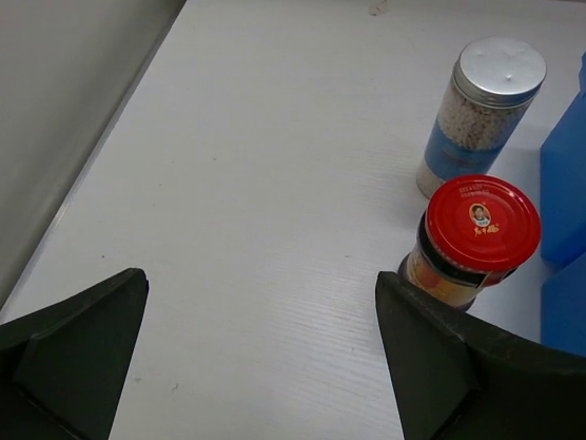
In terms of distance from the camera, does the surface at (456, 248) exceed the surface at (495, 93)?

No.

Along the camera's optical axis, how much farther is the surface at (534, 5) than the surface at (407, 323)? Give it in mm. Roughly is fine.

420 millimeters.

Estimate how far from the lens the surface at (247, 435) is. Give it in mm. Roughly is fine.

326 millimeters.

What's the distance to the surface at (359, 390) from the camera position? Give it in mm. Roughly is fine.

337 millimeters.

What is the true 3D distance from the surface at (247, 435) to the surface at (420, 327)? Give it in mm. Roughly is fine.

276 millimeters.

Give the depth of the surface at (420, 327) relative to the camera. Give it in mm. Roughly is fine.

103 millimeters.

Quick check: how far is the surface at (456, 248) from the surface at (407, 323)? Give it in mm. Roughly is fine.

150 millimeters.

